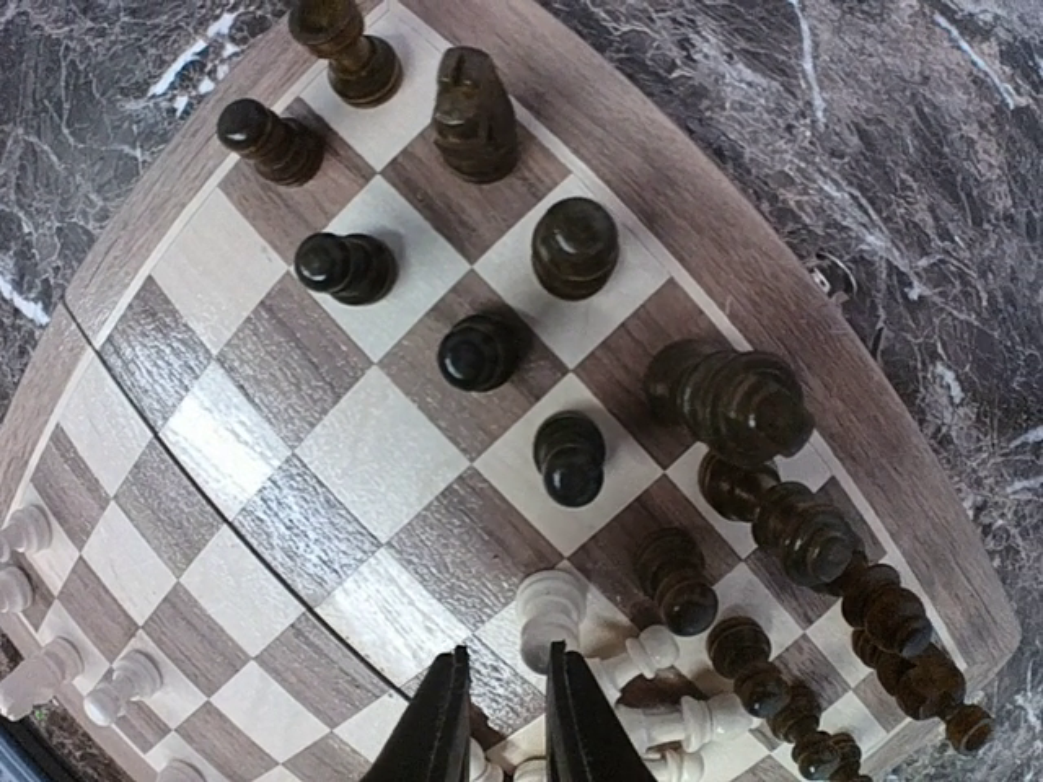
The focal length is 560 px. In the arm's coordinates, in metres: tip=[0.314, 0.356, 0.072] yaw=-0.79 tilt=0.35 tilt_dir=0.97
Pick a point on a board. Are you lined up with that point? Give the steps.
Board: at (295, 517)
Spot straight below the gripper: (517, 605)
Offset right in the image: about -0.055 m
Offset up in the image: about 0.019 m
Image right, in the arm's axes = (cos(yaw), sin(yaw)) = (cos(-0.79), sin(-0.79)) = (0.704, -0.710)
Image up, in the arm's axes = (-sin(yaw), cos(yaw)) = (0.710, 0.704)
Move = offset right * image right + offset up * image up = -0.055 * (0.704, -0.710) + 0.019 * (0.710, 0.704) = (-0.025, 0.052) m
New position = tip + move = (0.314, 0.356) + (-0.025, 0.052) = (0.289, 0.408) m
Length of the move = sqrt((-0.025)^2 + 0.052^2) = 0.058 m
Lined up (within 0.02 m)? 0.058 >= 0.02, so no
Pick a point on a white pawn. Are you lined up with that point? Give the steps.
White pawn: at (551, 595)
Spot straight below the gripper: (517, 605)
Offset right in the image: about 0.008 m
Offset up in the image: about 0.004 m
Image right, in the arm's axes = (cos(yaw), sin(yaw)) = (cos(-0.79), sin(-0.79)) = (0.704, -0.710)
Image up, in the arm's axes = (-sin(yaw), cos(yaw)) = (0.710, 0.704)
Move = offset right * image right + offset up * image up = 0.008 * (0.704, -0.710) + 0.004 * (0.710, 0.704) = (0.008, -0.003) m
New position = tip + move = (0.314, 0.356) + (0.008, -0.003) = (0.322, 0.353) m
Length of the move = sqrt(0.008^2 + (-0.003)^2) = 0.009 m
Lined up (within 0.02 m)? 0.009 < 0.02, so yes
